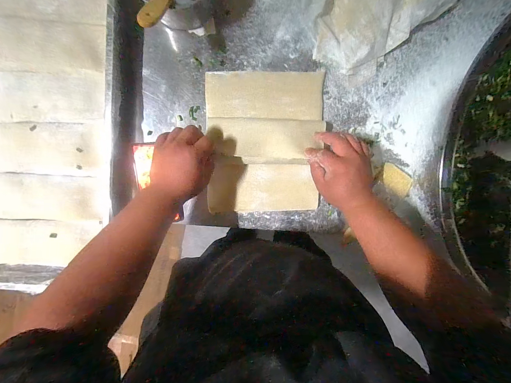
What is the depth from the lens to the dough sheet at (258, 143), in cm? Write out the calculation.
Opposite edges: (207, 129), (325, 129)
True span parallel to the image plane ≈ 22.2 cm
Apparent span = 325 − 207 = 118 px
Focal length ≈ 230 px
Distance = focal length × true span / apparent span = 230 × 22.2 / 118 = 43.3 cm
